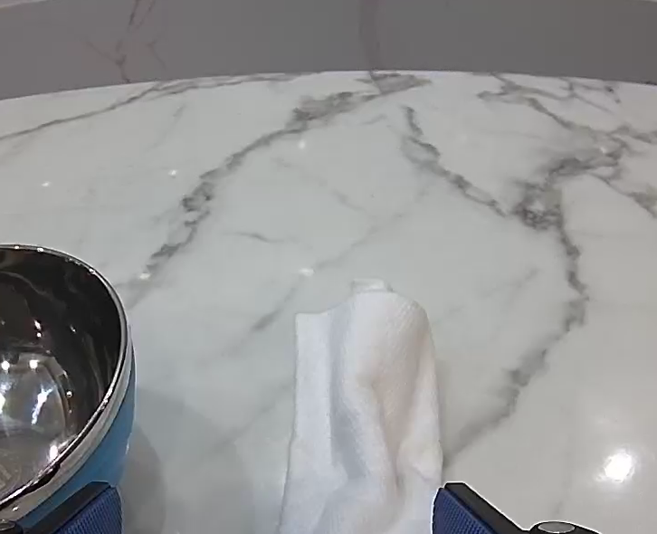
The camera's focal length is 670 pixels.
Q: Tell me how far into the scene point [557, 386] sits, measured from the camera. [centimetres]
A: 25.9cm
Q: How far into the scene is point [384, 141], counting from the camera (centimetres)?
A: 43.2cm
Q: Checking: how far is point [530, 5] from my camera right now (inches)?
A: 51.3in
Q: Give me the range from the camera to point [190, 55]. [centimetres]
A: 135.1cm
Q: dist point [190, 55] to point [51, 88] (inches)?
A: 12.7in
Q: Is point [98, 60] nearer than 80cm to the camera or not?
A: nope
